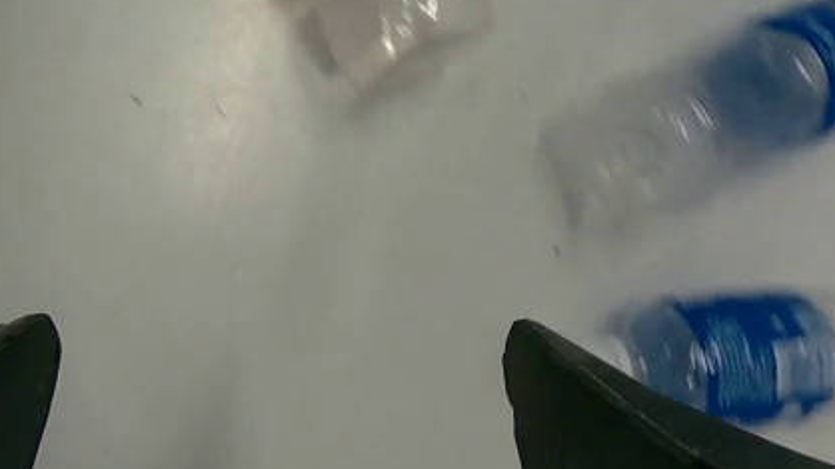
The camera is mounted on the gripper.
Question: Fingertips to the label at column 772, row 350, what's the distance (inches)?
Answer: Roughly 10.8 inches.

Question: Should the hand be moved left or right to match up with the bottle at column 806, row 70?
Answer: Right.

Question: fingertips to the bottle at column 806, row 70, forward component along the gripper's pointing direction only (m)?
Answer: Roughly 0.196 metres.

